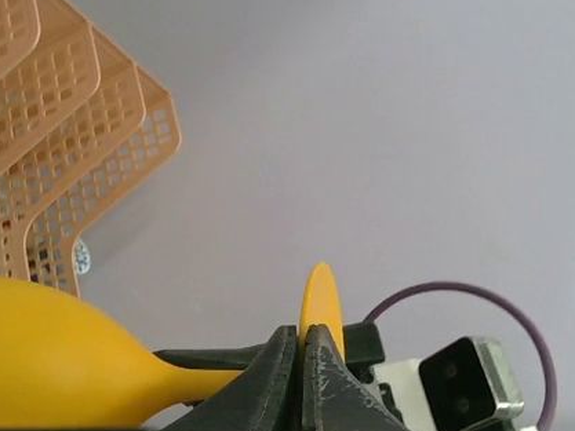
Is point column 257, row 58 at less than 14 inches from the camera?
No
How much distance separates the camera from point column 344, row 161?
30.6 inches
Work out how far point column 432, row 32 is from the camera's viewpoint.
29.6 inches
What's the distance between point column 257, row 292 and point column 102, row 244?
10.2 inches
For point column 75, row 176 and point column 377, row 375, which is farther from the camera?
Point column 75, row 176
